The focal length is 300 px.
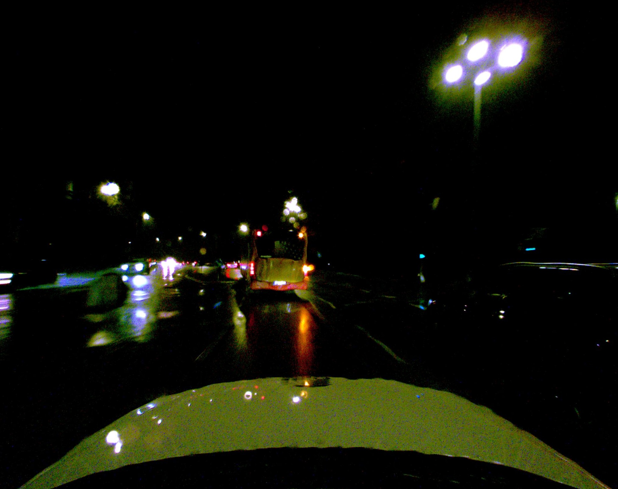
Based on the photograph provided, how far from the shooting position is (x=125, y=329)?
21.6ft

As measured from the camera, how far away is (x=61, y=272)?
16.6 metres

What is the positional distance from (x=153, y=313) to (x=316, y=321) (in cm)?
474

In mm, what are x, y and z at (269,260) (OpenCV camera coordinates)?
(-1661, 685, 12928)

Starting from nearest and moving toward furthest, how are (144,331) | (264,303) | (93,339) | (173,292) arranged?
(93,339) → (144,331) → (264,303) → (173,292)

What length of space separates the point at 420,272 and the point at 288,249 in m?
18.4

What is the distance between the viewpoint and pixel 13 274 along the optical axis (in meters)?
13.5

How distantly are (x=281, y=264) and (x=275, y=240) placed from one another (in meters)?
1.05

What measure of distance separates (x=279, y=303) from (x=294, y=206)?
27904mm

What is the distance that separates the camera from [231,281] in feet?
70.6

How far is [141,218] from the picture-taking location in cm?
3882

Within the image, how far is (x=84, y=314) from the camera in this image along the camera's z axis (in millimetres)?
8102

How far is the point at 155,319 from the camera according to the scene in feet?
25.1

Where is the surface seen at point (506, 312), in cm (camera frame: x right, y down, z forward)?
(240, 82, 371)

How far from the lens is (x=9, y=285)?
43.8 ft

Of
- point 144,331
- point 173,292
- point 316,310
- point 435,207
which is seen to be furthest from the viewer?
point 435,207

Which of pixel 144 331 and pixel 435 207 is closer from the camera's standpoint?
pixel 144 331

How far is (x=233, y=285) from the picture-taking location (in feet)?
62.2

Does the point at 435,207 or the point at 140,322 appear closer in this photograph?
the point at 140,322

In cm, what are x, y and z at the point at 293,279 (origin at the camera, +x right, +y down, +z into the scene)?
(-67, 152, 1309)

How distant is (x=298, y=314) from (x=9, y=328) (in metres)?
9.11

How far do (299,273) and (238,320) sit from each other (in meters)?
5.49

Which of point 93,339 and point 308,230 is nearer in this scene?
point 93,339
